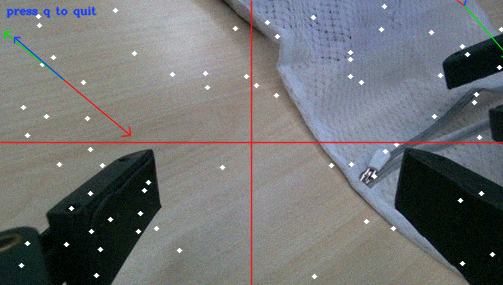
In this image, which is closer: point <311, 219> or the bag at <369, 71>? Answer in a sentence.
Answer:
Weighing point <311, 219> against the bag at <369, 71> for camera distance, the nearer is point <311, 219>.
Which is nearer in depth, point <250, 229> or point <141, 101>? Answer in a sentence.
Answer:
Of point <250, 229> and point <141, 101>, the camera is closer to point <250, 229>.
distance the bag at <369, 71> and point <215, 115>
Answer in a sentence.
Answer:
In the real scene, the bag at <369, 71> and point <215, 115> are separated by 14.0 cm, point to point.
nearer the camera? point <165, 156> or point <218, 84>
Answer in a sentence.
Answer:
Of point <165, 156> and point <218, 84>, nearest the camera position is point <165, 156>.
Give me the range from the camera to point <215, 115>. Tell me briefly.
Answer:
The camera sees point <215, 115> at a depth of 18.8 cm.
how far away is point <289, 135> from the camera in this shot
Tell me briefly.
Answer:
The distance between the lens and point <289, 135> is 18.9 cm.
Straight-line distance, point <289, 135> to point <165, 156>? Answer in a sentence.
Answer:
Measured point to point, point <289, 135> and point <165, 156> are 8.7 cm apart.
